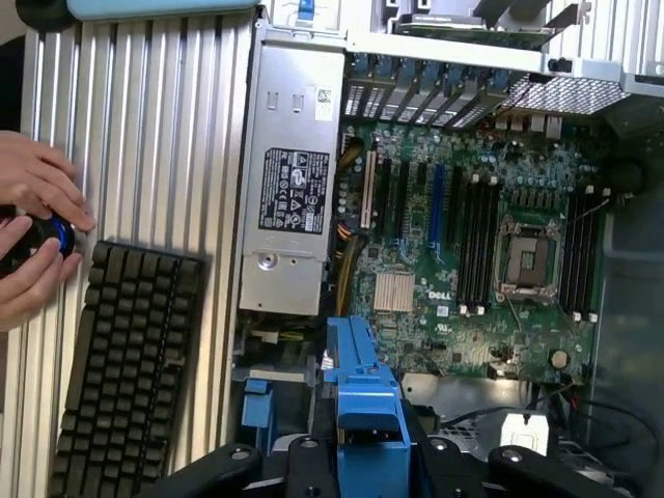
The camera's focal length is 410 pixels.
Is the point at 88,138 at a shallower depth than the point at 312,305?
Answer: no
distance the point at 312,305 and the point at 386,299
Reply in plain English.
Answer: Somewhere around 0.165 m.
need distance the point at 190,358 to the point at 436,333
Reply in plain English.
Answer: Just about 0.294 m.
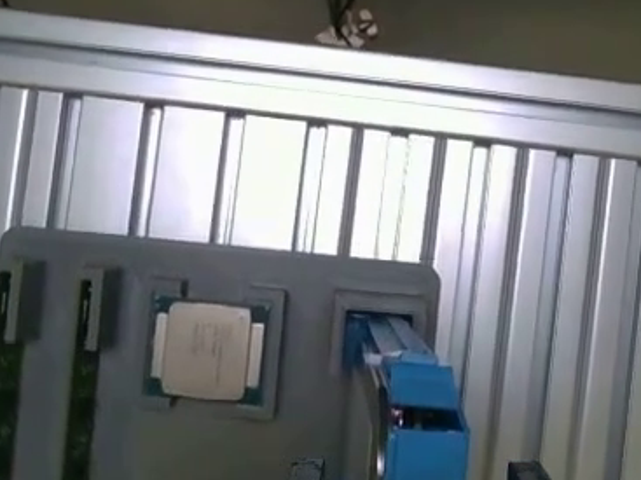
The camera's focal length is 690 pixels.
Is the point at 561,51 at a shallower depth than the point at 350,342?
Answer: no
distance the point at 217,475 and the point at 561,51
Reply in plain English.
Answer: Somewhere around 1.016 m.
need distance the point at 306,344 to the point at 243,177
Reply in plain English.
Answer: Just about 0.084 m.
